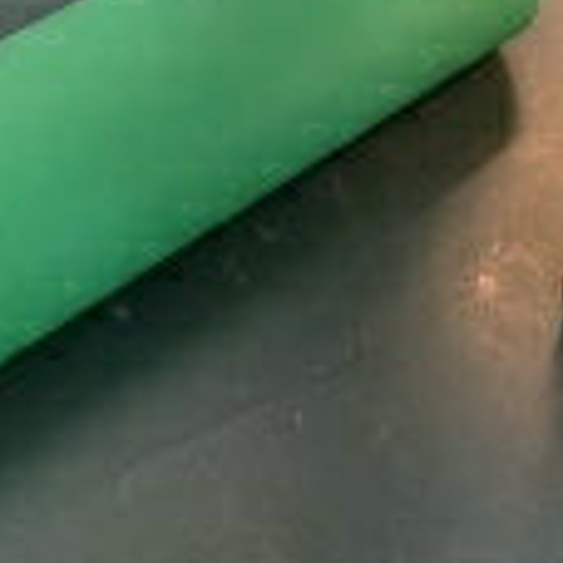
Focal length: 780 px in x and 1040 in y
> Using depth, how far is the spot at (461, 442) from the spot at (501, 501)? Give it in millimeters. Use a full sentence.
The distance of the spot at (461, 442) from the spot at (501, 501) is about 9 mm.
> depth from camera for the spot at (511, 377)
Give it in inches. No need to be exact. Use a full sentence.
The spot at (511, 377) sits 5 in from the camera.
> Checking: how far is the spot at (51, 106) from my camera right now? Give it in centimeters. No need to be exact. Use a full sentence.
Looking through the camera, the spot at (51, 106) is about 12 cm away.
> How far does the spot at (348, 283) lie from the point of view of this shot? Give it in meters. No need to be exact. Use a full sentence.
The distance between the lens and the spot at (348, 283) is 0.14 m.
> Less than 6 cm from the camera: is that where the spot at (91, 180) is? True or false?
False.
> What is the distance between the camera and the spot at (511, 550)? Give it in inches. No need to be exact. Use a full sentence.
The spot at (511, 550) sits 4 in from the camera.
